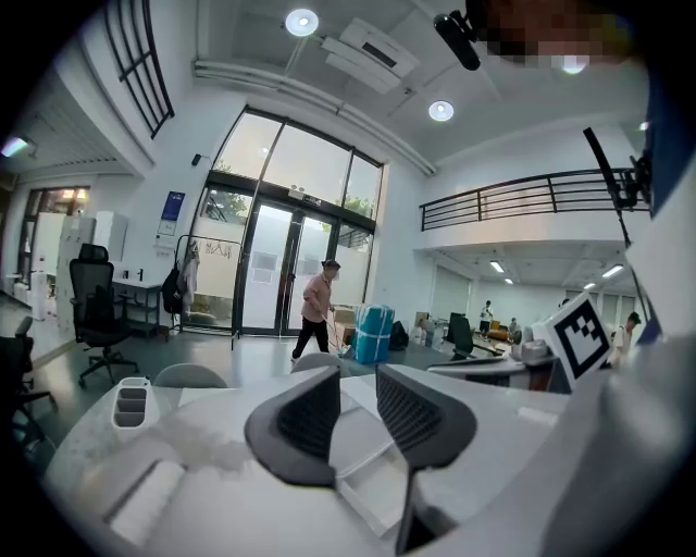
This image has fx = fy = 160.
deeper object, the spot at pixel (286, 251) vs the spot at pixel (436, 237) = the spot at pixel (436, 237)
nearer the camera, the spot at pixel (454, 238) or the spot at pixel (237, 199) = the spot at pixel (237, 199)
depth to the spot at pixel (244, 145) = 2.15 m
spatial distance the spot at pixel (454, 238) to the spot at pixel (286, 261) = 3.36 m
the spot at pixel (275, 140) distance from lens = 2.41 m
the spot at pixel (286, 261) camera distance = 2.81 m
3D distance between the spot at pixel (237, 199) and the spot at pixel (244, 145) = 1.14 m
